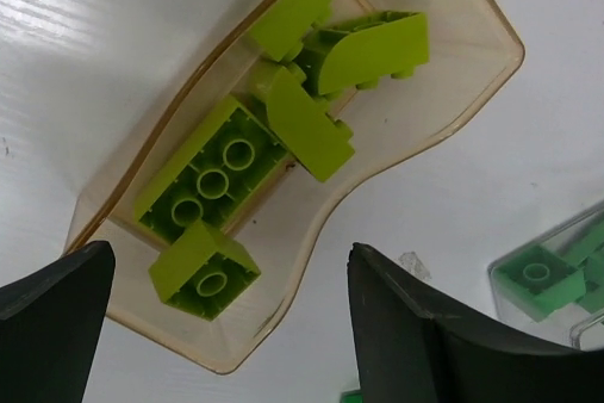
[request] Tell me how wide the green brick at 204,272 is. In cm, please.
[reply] I'd say 3.7 cm.
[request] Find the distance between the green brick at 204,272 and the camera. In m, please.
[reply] Looks like 0.186 m.
